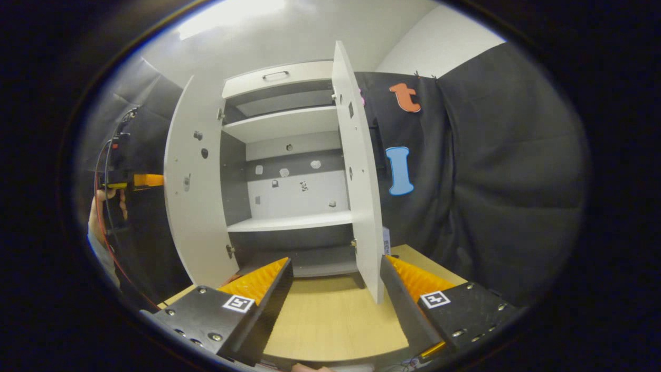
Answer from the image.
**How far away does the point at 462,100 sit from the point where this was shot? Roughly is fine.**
Around 688 mm

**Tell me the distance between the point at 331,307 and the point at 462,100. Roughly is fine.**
Around 1401 mm

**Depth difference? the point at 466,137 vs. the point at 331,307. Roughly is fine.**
Around 282 mm

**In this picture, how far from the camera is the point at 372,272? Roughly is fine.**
Around 334 mm

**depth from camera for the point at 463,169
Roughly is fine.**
Around 794 mm

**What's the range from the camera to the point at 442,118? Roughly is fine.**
Around 840 mm

